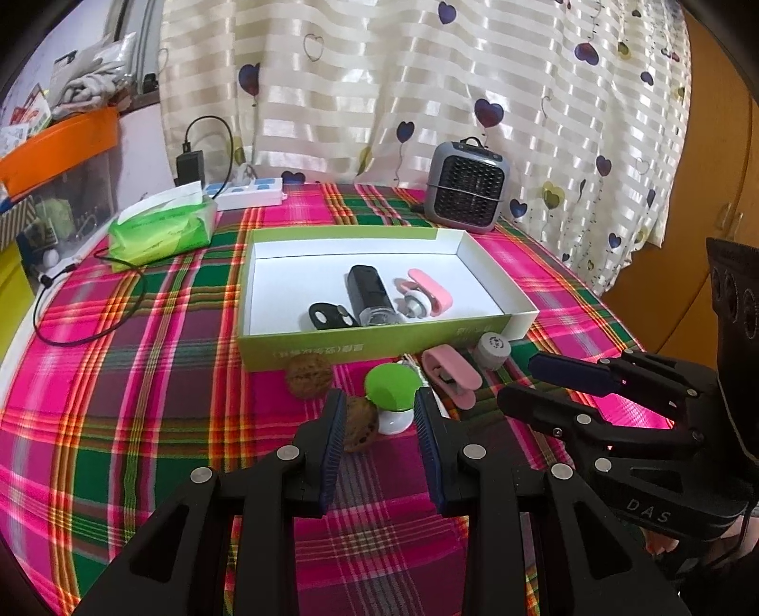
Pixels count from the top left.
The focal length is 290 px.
(1) Does moving the green disc to where the green tissue pack is mean moving it farther from the camera or closer to the camera? Answer in JSON.
Solution: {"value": "farther"}
(2) To get to the brown ball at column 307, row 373, must the green tissue pack move right or left in the picture? Answer in JSON.
Solution: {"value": "right"}
(3) The green tissue pack is the target. Which way does the green disc have to move in the image to reach it, right or left? Answer in JSON.
Solution: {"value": "left"}
